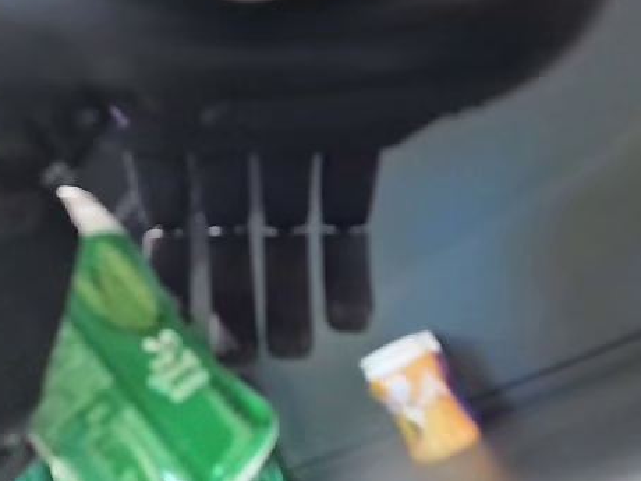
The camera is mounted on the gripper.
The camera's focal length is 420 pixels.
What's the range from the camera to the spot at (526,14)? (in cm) Around 8.0 cm
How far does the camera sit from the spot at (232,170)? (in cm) Around 9.2 cm
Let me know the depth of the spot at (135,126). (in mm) Around 62 mm
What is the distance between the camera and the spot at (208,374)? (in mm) Around 89 mm
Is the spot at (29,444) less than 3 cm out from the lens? No
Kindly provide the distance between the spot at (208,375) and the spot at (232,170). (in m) Around 0.045 m
